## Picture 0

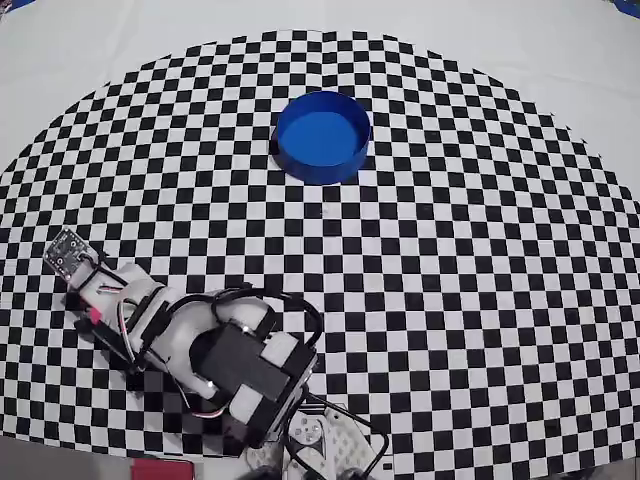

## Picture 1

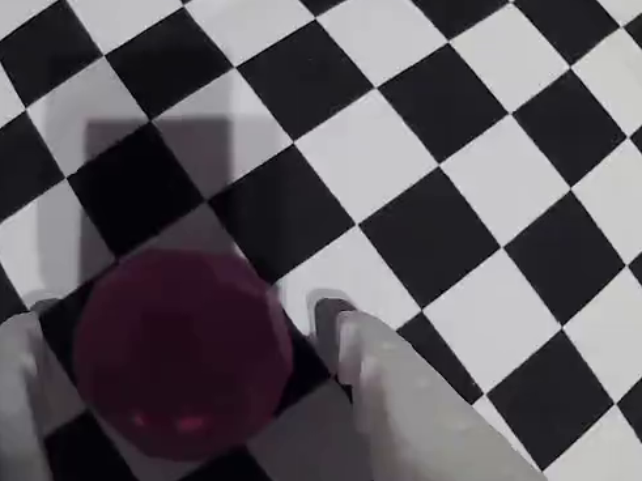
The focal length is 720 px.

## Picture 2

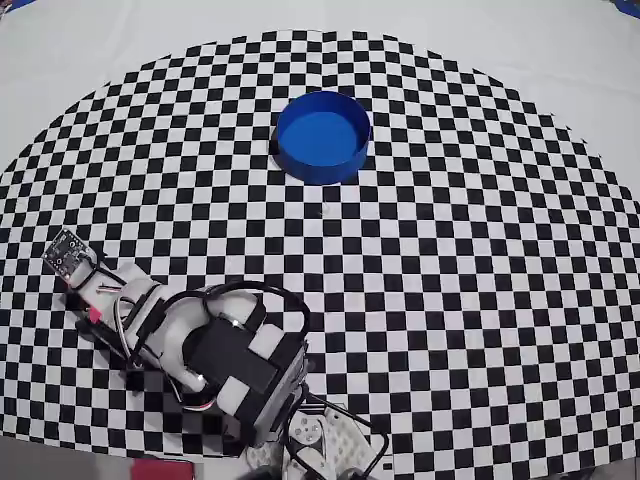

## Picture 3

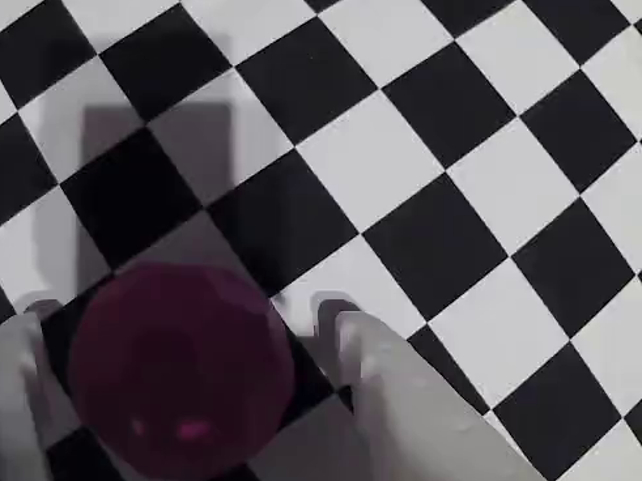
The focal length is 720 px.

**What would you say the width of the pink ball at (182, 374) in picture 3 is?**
0.032 meters

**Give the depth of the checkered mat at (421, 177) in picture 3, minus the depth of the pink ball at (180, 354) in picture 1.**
0.033 meters

